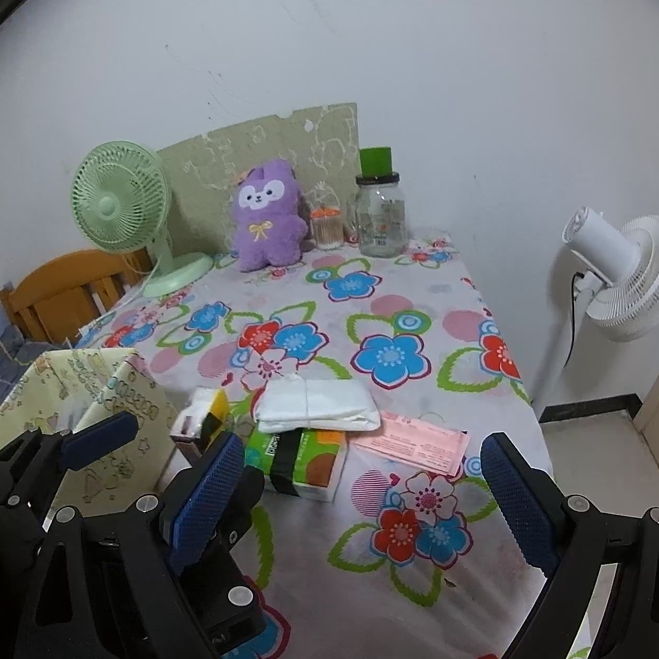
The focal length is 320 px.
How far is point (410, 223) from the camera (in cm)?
63.4
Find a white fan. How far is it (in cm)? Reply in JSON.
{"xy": [633, 283], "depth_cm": 43.2}
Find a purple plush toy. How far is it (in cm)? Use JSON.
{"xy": [269, 226], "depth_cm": 51.8}
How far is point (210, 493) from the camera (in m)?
0.08
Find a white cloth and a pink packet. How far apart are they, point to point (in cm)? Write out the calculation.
White cloth: pixel (292, 401), depth: about 22.8 cm
Pink packet: pixel (426, 446), depth: about 22.9 cm
Offset across the image: about 10.4 cm
Depth offset = 22.9 - 22.8 = 0.1 cm
Straight-line distance = sqrt(offset across the image^2 + depth offset^2) = sqrt(10.4^2 + 0.1^2) = 10.4 cm
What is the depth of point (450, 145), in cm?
52.7
